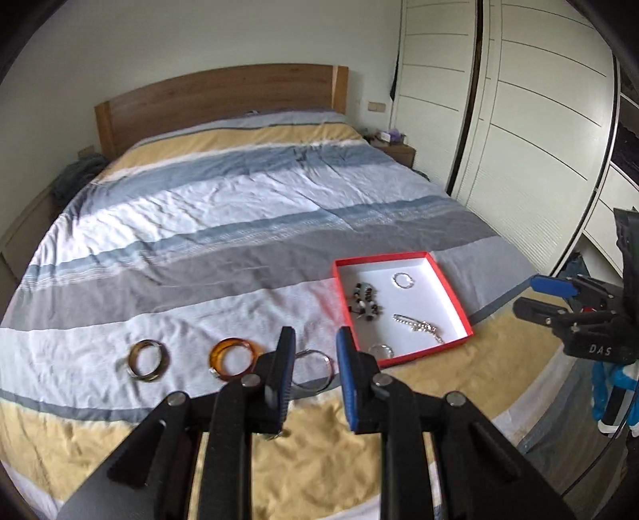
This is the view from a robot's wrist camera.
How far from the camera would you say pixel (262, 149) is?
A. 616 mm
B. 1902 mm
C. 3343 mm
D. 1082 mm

D

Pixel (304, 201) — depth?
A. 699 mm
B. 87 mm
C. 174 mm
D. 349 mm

A

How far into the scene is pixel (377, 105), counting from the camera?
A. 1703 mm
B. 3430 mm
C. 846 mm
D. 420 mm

A

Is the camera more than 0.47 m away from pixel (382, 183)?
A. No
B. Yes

B

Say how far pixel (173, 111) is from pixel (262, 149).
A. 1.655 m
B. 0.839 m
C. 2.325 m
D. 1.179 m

B

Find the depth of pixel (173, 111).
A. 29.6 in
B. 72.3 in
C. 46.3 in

C

